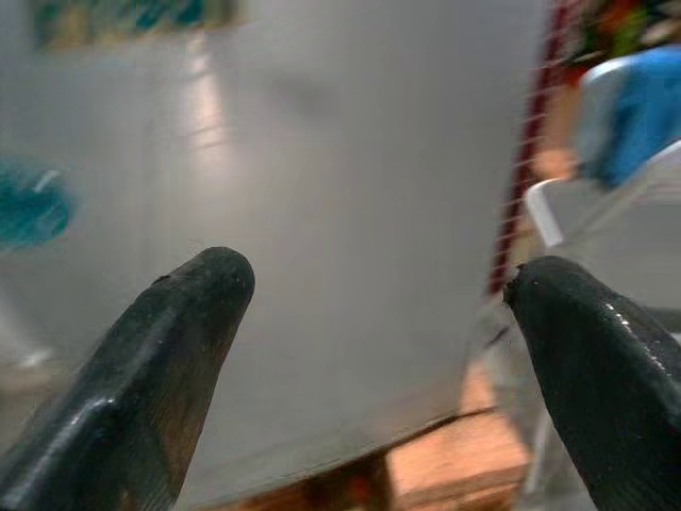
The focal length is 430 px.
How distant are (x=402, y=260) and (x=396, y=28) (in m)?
0.191

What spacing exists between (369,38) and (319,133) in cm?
6.4

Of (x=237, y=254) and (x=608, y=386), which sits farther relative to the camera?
(x=237, y=254)

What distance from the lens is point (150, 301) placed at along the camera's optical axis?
0.232 feet

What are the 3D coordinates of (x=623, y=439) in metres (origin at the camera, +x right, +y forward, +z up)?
(0.043, 0.065, -0.028)

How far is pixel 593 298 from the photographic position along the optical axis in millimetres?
74

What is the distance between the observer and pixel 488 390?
0.644 m

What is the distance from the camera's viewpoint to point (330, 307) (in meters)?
0.384

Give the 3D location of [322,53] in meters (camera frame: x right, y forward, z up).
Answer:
(-0.010, 0.251, 0.116)

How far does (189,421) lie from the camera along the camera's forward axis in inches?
2.93

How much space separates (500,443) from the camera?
0.588 metres

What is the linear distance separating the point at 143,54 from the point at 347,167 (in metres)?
0.142

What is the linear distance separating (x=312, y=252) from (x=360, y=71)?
0.455 feet

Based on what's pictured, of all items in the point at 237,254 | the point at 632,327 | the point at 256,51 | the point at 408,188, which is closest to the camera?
the point at 632,327

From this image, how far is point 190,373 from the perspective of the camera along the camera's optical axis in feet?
0.238

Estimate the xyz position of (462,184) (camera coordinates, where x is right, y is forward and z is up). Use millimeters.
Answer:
(101, 356, 56)

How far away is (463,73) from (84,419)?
1.001 feet

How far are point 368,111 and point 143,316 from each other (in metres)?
0.245

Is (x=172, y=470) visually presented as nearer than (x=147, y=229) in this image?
Yes

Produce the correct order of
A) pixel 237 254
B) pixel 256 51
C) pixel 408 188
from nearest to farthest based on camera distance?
1. pixel 237 254
2. pixel 256 51
3. pixel 408 188

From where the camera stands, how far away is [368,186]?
1.054 ft

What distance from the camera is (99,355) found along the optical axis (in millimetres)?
61

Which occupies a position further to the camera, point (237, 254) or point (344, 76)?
point (344, 76)
